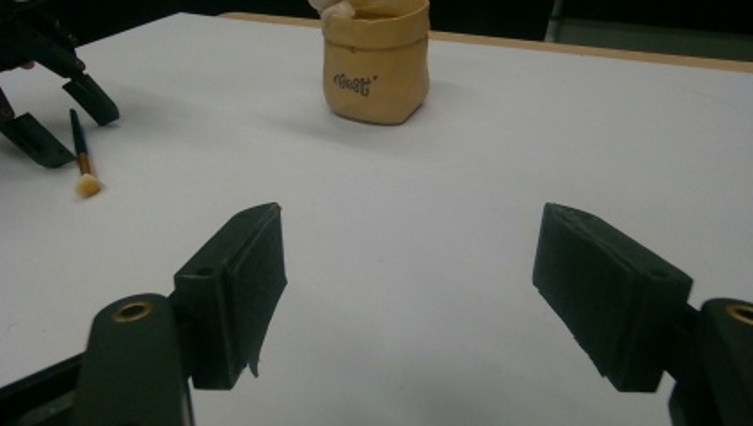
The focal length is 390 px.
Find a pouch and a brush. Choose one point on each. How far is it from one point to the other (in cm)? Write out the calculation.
Pouch: pixel (379, 73), depth ≈ 26.8 cm
Brush: pixel (84, 155), depth ≈ 28.5 cm
Offset in the image plane ≈ 22.6 cm
Depth offset = 28.5 − 26.8 = 1.7 cm
Distance = √(offset in the image plane² + depth offset²) = √(22.6² + 1.7²) = 22.7 cm
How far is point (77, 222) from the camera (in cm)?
23.5
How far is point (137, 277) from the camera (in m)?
0.198
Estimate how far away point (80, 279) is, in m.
0.199
